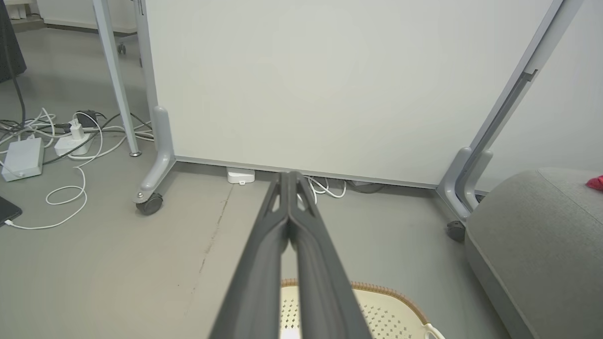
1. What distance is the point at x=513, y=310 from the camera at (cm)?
49.7 cm
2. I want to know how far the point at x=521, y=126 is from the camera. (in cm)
75.9 cm
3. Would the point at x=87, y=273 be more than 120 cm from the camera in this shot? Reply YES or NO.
NO
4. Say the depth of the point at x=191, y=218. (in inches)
27.3 in
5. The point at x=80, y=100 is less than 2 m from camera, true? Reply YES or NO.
YES
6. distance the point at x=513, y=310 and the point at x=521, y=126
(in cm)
56.1 cm
